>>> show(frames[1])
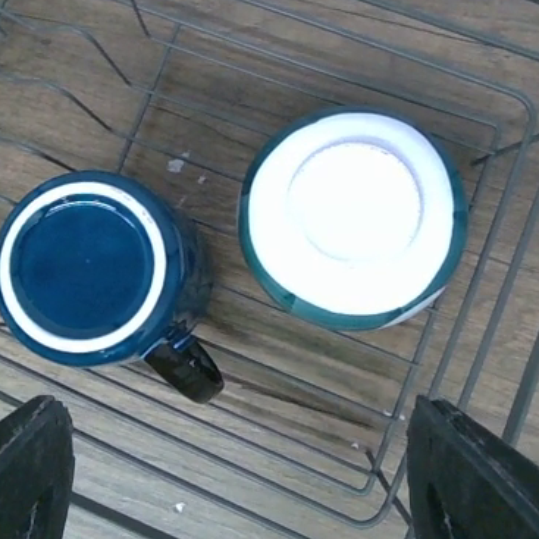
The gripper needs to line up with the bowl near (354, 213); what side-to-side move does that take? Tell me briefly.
That's 50 millimetres to the right.
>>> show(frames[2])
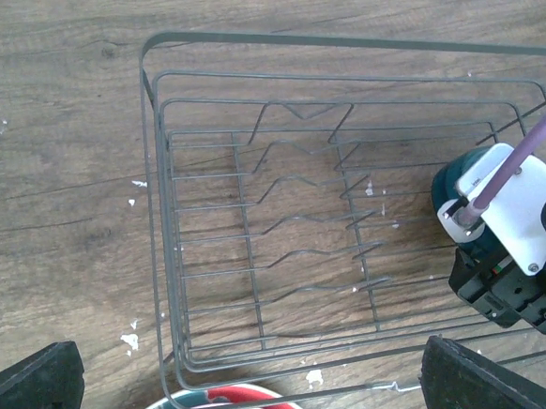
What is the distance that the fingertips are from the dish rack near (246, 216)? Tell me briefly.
Something like 263 millimetres.
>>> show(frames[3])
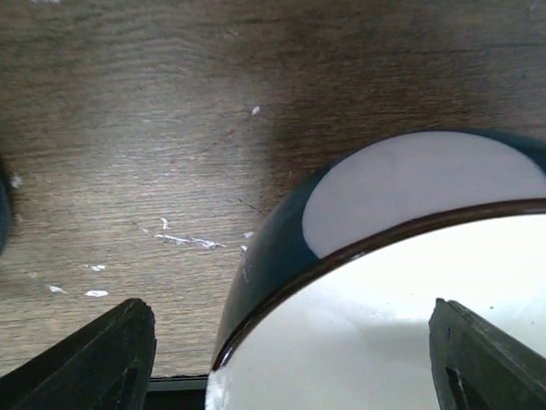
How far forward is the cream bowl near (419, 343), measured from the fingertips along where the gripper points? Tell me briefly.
32 millimetres or so.
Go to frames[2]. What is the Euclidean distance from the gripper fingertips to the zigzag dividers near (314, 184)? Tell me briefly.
My estimate: 301 millimetres.
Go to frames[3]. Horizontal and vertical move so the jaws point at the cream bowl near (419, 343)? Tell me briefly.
That's 46 millimetres to the right and 42 millimetres down.
